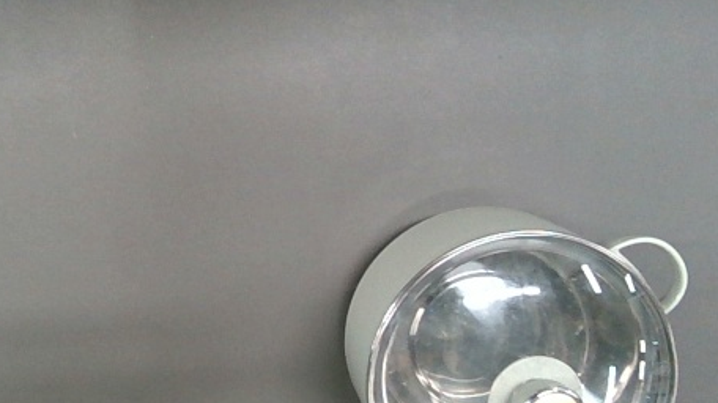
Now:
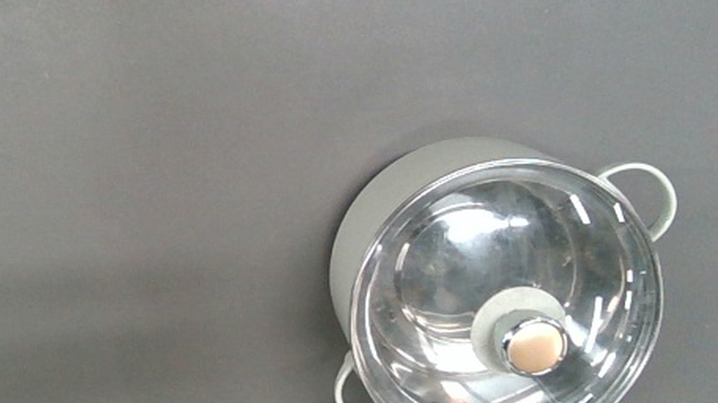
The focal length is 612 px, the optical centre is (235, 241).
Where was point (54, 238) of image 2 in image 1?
[73, 293]
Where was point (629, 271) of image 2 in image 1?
[641, 342]
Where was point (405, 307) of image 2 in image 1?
[419, 372]
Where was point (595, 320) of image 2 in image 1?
[609, 389]
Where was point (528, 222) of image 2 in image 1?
[542, 292]
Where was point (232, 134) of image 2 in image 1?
[252, 197]
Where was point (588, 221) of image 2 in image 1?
[599, 291]
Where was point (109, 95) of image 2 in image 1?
[134, 156]
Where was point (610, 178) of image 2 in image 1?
[621, 251]
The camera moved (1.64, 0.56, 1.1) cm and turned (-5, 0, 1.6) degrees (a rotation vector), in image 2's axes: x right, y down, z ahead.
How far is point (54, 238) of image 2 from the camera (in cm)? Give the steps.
In image 1: (73, 293)
Lens distortion: small
Without the rotation = (73, 293) rotated by (5, 0, -1.6) degrees = (74, 244)
Shift in x = 74 - 54 = 20 px
Pixels from centre = 74 - 235 = -161 px
Depth = (focal length * move right - pixels from centre * move ahead) / shift = (612 * 1.64 - (-161) * 1.1) / 20 = (1003.68 - (-177.1)) / 20 = 1180.78 / 20 = 59.0 cm
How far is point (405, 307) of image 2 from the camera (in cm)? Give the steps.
In image 1: (419, 372)
Lens distortion: small
Without the rotation = (419, 372) rotated by (5, 0, -1.6) degrees = (419, 312)
Shift in x = 419 - 405 = 14 px
Pixels from centre = 419 - 235 = 184 px
Depth = (focal length * move right - pixels from centre * move ahead) / shift = (612 * 1.64 - 184 * 1.1) / 14 = (1003.68 - 202.4) / 14 = 801.28 / 14 = 57.2 cm
